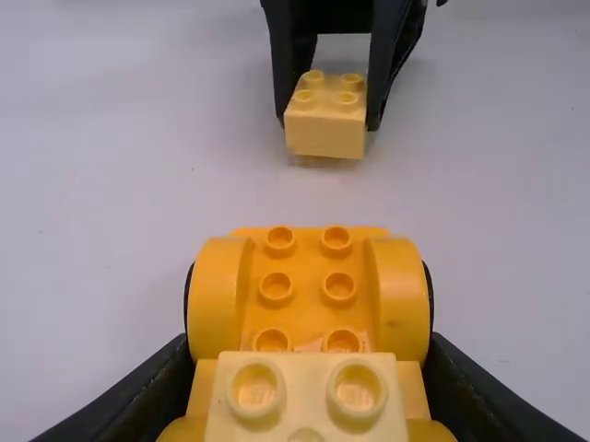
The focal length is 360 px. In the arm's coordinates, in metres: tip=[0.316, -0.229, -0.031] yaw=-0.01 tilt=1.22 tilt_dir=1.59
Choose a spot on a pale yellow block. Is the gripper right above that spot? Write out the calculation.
Pale yellow block: pixel (277, 419)
Going straight down, the gripper lands at: (304, 354)
Gap right in the image ≈ -0.002 m
Gap up in the image ≈ -0.023 m
Image right, in the arm's axes = (cos(yaw), sin(yaw)) = (cos(-0.01), sin(-0.01)) = (1.000, -0.010)
Image up, in the arm's axes = (-sin(yaw), cos(yaw)) = (0.010, 1.000)
Move = gap right × image right + gap up × image up = -0.002 × (1.000, -0.010) + (-0.023) × (0.010, 1.000) = (-0.002, -0.023) m
Goal = tip + move = (0.316, -0.229) + (-0.002, -0.023) = (0.314, -0.252) m
Distance to move = √((-0.002)² + (-0.023)²) = 0.023 m
Lined up (within 0.02 m)? 0.023 ≥ 0.02, so no
